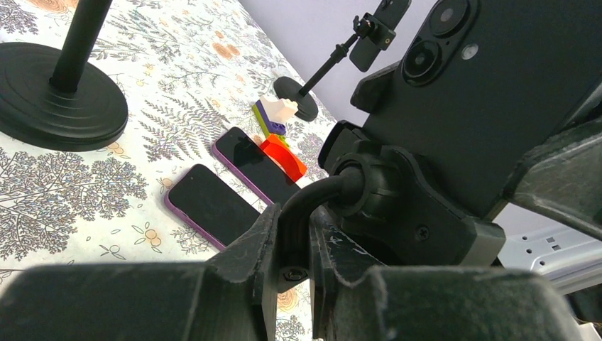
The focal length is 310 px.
Sideways move to line up with the phone stand near column 63, row 106, please.
(A) 0.20 metres right
(B) 0.20 metres left
Answer:
B
How far ahead along the tool axis is the phone stand near column 63, row 106 from the TCP?
(A) 0.28 metres
(B) 0.13 metres
Answer:
B
How far are the pincers' tips from the black phone near column 496, row 81?
(A) 0.10 metres
(B) 0.06 metres
Answer:
A
